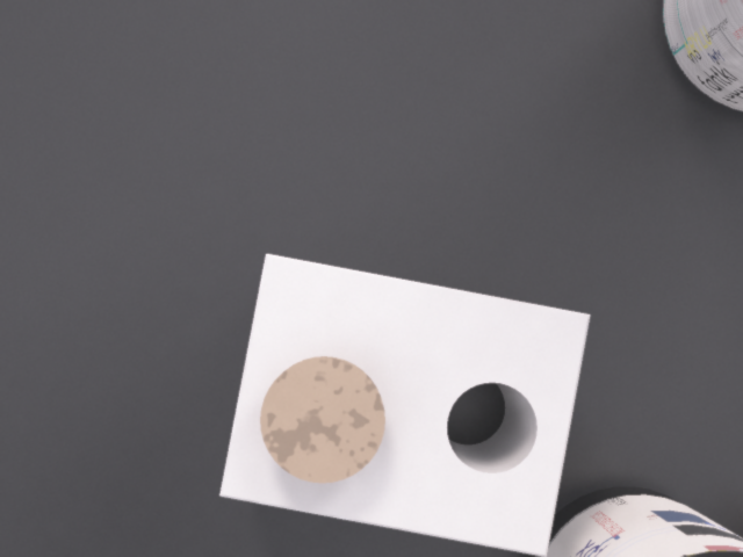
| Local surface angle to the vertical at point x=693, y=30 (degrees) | 0° |
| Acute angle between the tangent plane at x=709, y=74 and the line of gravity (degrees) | 0° |
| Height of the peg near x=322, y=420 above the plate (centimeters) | 0.8 cm |
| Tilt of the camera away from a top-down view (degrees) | 2° |
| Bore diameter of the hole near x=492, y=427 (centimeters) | 1.9 cm |
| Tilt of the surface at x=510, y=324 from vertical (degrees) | 90° |
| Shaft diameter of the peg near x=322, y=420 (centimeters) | 2.6 cm |
